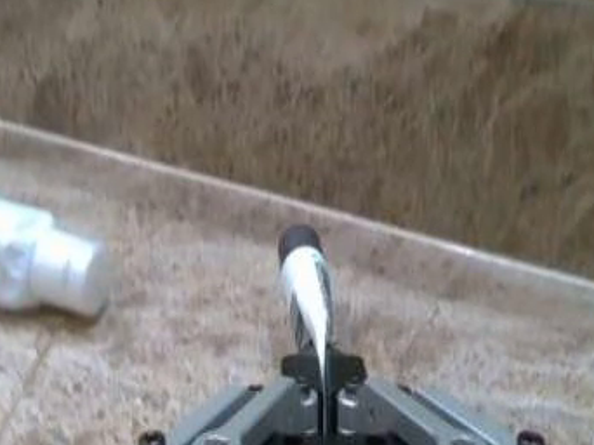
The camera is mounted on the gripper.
What gripper opening do I need for the white cap?
roughly 35 mm
In this picture, how far from the camera is the white cap?
roughly 262 mm
